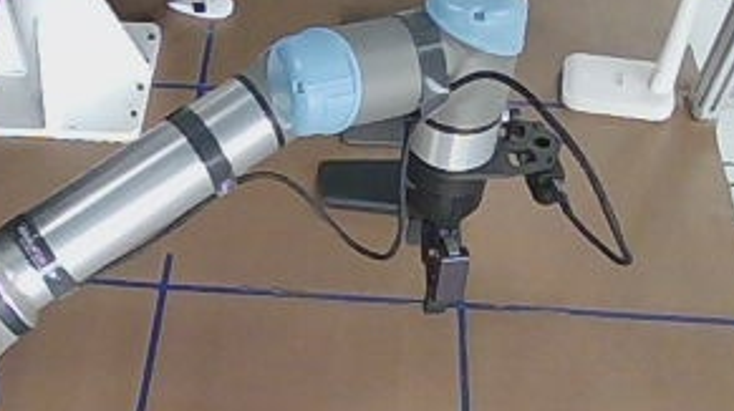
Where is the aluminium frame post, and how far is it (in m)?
(707, 99), 1.408 m
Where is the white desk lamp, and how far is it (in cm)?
(624, 86), 144.8 cm
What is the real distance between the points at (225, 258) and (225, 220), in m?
0.072
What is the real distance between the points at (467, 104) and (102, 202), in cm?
30.5
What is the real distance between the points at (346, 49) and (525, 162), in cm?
22.4
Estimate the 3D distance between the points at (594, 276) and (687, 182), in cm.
24.1
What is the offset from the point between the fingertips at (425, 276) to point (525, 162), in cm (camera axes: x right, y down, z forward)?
6.8, -9.2, -13.0
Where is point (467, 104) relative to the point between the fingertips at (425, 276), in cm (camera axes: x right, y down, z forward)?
0.2, -12.3, -21.3
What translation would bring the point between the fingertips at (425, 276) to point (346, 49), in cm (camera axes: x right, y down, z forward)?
-9.6, -14.9, -27.1
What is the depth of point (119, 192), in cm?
77.0
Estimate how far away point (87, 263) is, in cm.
78.0
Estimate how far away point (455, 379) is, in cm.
116.8
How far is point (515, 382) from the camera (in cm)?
117.1
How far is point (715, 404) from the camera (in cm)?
115.0
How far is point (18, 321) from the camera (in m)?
0.764
